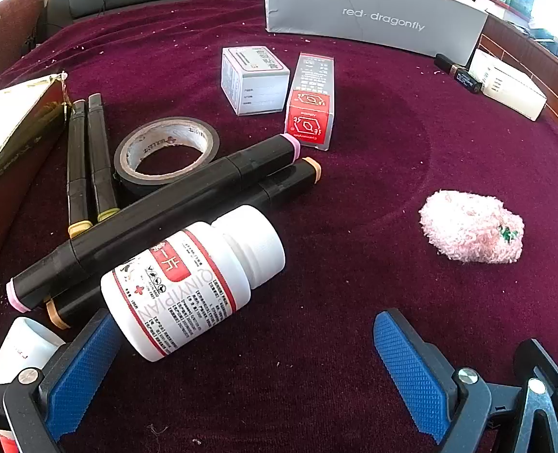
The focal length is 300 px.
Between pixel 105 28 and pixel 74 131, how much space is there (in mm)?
348

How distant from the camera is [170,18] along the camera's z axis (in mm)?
357

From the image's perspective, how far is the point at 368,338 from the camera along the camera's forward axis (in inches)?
4.47

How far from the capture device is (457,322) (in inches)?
4.67

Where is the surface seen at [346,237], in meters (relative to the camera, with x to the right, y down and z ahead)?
(0.033, 0.005, 0.142)

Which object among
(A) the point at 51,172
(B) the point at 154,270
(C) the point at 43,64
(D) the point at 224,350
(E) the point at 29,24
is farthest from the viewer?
(E) the point at 29,24

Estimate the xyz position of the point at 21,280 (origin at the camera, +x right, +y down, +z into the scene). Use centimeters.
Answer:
(-9.8, 2.1, 8.1)

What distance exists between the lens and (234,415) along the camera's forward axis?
0.300 ft

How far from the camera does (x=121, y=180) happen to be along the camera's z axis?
0.14 meters

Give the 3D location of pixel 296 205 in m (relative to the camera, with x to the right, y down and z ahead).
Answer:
(0.009, -0.010, 0.151)

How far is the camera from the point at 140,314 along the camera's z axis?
80 mm

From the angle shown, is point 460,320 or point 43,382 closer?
point 43,382

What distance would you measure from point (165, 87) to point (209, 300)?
0.672ft

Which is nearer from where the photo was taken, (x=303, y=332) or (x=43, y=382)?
(x=43, y=382)

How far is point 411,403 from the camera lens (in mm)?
74

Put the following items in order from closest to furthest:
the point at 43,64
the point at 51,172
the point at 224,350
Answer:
the point at 224,350 → the point at 51,172 → the point at 43,64

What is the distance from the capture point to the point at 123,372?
0.10 m

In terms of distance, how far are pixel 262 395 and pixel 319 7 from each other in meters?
0.37

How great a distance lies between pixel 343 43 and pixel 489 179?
0.24 meters

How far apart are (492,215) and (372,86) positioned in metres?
0.18

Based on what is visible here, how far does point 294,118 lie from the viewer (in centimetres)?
16.3

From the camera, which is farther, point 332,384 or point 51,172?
point 51,172
